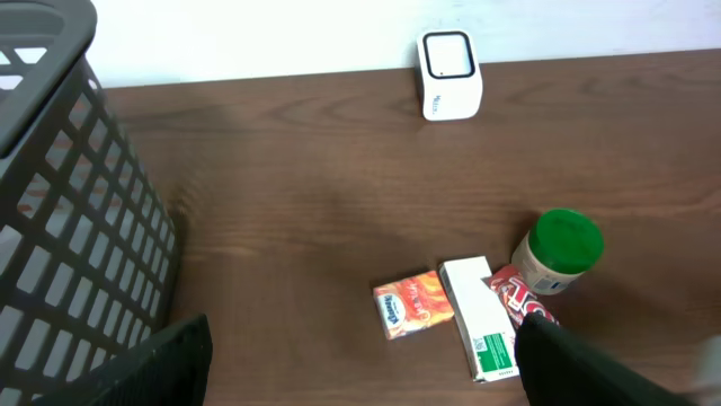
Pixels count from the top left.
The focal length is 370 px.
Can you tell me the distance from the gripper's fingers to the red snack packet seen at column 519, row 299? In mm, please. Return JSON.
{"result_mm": 340}
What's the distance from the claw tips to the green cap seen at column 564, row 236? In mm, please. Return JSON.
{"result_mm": 340}
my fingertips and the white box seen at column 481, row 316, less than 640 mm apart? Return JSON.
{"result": true}
